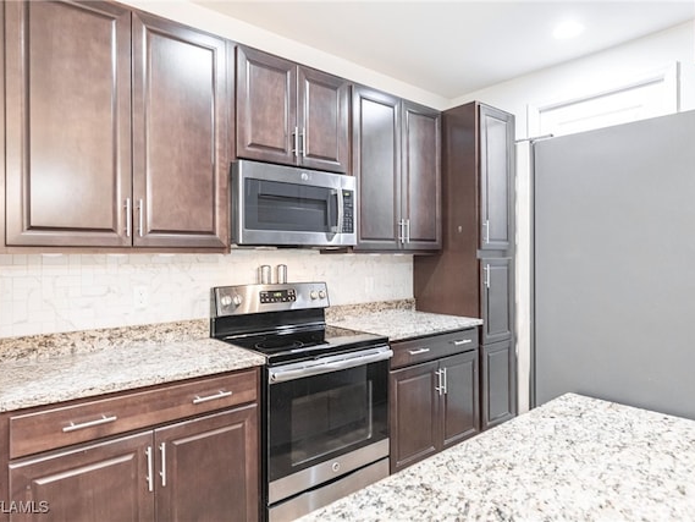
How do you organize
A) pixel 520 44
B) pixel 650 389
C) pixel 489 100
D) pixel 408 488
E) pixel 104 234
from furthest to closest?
pixel 489 100
pixel 520 44
pixel 104 234
pixel 650 389
pixel 408 488

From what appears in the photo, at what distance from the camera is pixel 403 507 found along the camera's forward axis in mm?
719

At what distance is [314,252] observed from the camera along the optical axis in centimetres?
285

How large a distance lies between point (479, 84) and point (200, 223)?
8.64 ft

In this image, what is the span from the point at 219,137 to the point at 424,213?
5.06 ft

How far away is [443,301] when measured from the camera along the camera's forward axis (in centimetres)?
318

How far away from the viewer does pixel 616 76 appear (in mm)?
2789

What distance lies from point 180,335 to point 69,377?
2.31ft

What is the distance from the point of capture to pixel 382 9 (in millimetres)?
2385

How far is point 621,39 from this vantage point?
2692 mm

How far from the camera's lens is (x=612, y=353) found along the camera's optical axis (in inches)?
46.8

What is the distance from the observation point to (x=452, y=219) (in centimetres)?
309

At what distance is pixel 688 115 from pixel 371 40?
2153mm

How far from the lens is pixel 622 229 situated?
115 centimetres

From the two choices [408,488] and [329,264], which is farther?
[329,264]

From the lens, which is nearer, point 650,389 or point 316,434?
point 650,389

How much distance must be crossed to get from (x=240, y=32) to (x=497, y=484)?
8.78ft

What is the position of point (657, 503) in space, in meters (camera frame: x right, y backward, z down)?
(0.53, -0.71, 0.41)

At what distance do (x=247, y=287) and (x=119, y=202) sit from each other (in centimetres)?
85

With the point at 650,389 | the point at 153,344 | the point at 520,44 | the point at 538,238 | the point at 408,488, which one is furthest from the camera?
the point at 520,44

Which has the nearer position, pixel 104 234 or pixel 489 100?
pixel 104 234

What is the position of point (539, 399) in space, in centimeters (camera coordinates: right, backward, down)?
(64, -140, 46)

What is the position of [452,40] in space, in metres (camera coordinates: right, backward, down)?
(0.68, -2.74, -1.42)
